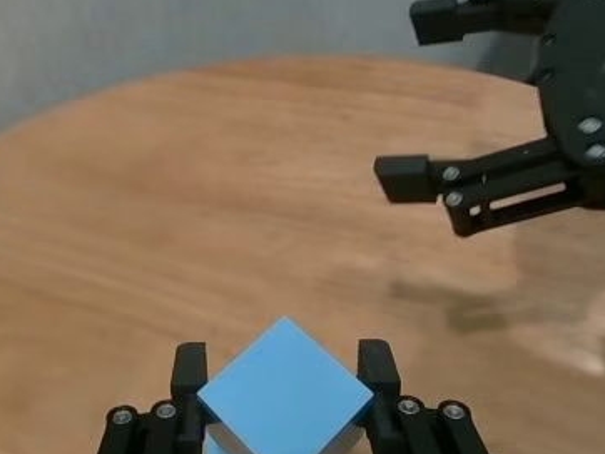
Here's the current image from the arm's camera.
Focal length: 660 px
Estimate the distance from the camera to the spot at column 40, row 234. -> 14.6 in.
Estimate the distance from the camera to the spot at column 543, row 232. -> 12.9 in.
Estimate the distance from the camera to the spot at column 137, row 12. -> 20.5 in.
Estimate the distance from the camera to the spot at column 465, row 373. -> 11.3 in.
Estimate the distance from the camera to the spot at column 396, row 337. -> 11.9 in.
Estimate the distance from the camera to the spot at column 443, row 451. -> 5.9 in.
